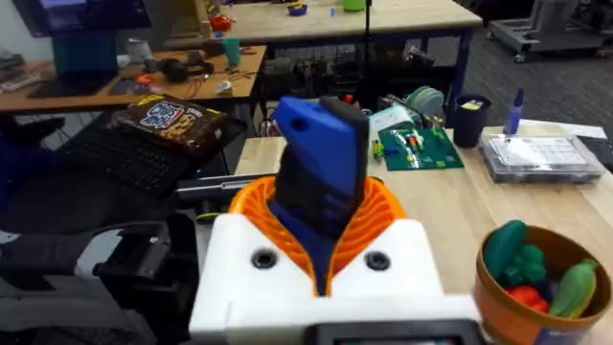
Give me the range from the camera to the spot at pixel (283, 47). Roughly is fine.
2.2 meters
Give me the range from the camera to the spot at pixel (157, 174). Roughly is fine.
0.8 meters
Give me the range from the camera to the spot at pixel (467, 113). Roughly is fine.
0.8 meters
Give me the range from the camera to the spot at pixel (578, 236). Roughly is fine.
0.6 meters
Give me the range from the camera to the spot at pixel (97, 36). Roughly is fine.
1.6 meters
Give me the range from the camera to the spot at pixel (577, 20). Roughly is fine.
3.9 meters
